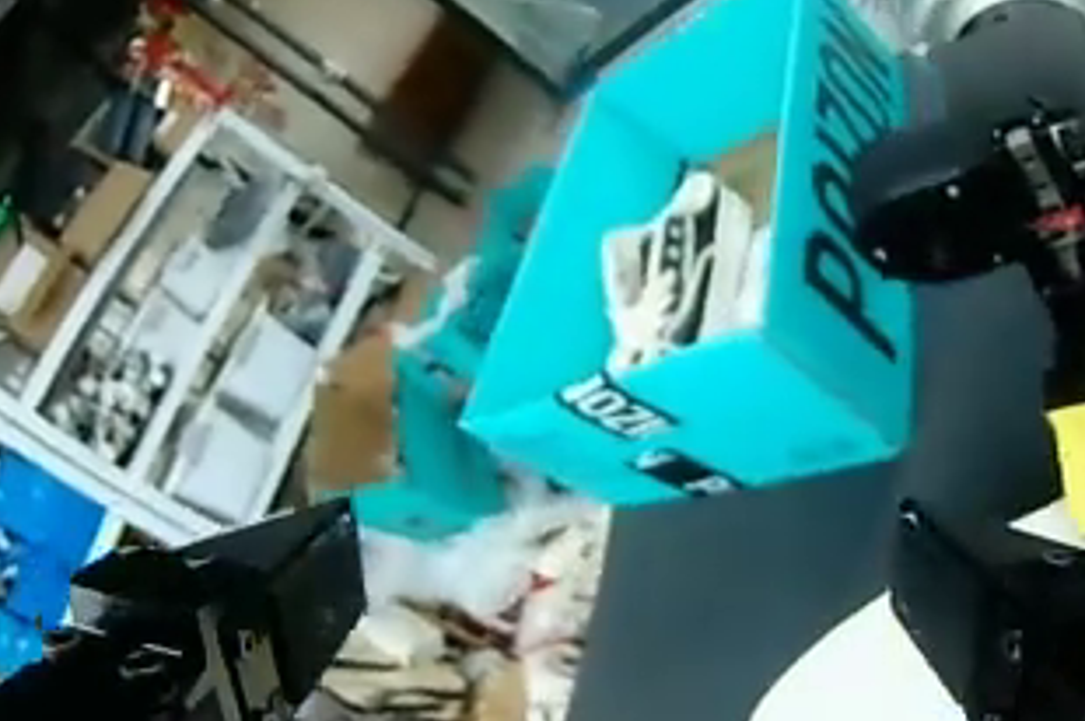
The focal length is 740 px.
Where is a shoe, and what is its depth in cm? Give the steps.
Location: (677, 264)
Edge pixels: (607, 274), (740, 269)
Size in pixels = sqrt((740 - 607)^2 + (274 - 269)^2) = 133 px
Actual size ≈ 11.4 cm
Depth = focal length * actual size / size in pixels = 740 * 11.4 / 133 = 63.4 cm
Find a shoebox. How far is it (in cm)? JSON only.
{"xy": [729, 106], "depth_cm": 74.1}
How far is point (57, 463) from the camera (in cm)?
151.2
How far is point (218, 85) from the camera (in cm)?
228.0
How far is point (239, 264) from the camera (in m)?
2.127
